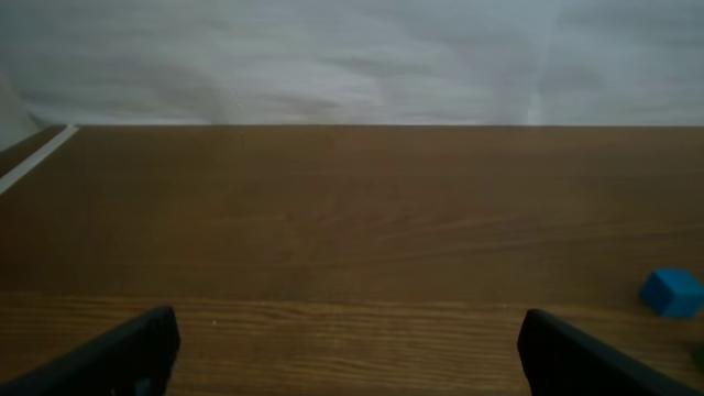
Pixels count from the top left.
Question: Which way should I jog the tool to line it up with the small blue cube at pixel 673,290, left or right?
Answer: Right, no doubt.

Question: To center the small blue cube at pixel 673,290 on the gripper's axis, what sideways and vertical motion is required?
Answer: It's 244 millimeters to the right and 111 millimeters down.

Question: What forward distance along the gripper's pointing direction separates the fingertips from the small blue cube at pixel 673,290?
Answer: 158 millimeters along the approach axis.

